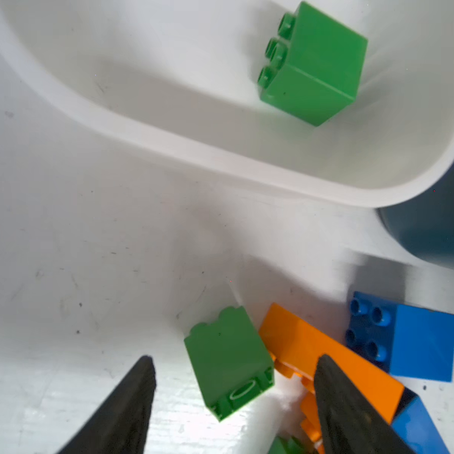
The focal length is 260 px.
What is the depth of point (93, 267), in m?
0.122
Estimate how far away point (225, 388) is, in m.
0.105
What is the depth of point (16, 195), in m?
0.116
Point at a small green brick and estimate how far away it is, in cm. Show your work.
Pixel: (227, 363)
Edge pixels: (196, 379), (262, 341)
Size in pixels = sqrt((262 - 196)**2 + (379 - 341)**2) = 76 px
Real size ~ 3.2 cm
Depth = focal length * real size / size in pixels = 260 * 3.2 / 76 = 10.9 cm
